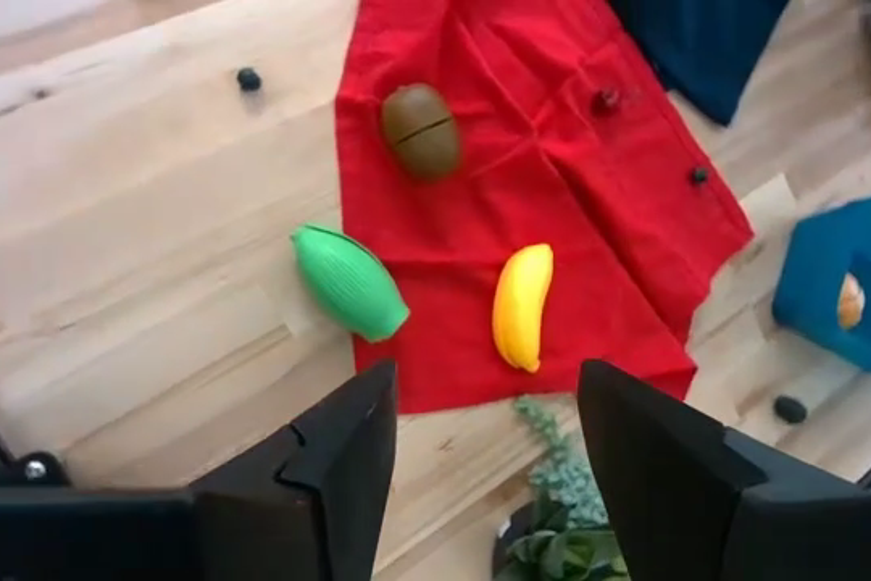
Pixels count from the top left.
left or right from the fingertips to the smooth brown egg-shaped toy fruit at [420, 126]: left
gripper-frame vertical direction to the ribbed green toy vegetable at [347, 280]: down
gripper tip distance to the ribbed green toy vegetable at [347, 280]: 9.3 inches
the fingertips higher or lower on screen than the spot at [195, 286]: lower
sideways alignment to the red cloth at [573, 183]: right: 3.4 inches
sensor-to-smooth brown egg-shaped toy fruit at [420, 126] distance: 13.6 inches
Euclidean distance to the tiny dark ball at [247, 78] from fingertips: 12.8 inches
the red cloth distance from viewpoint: 16.4 inches
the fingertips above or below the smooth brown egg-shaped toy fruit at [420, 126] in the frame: below
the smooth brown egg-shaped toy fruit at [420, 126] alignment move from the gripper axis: left: 1.2 inches; up: 1.7 inches
